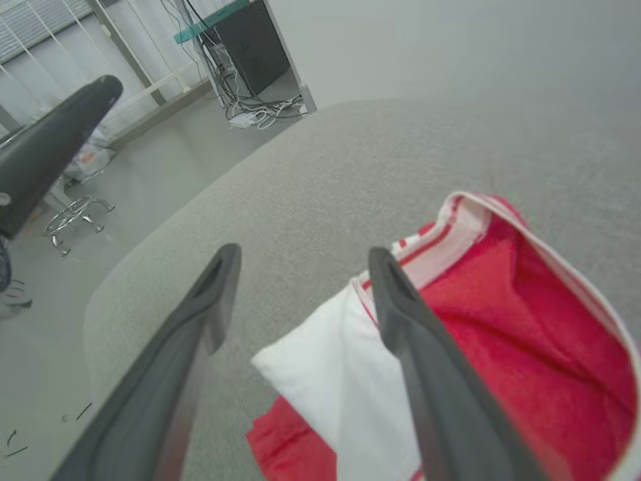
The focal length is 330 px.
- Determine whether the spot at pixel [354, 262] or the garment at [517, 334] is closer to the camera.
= garment at [517, 334]
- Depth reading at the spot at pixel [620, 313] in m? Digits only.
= 0.151
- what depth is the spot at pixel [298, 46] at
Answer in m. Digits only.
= 1.008
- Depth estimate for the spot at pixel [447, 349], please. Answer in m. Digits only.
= 0.072
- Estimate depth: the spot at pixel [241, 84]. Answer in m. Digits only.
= 1.854
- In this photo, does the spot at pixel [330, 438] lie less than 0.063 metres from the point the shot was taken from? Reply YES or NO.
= NO
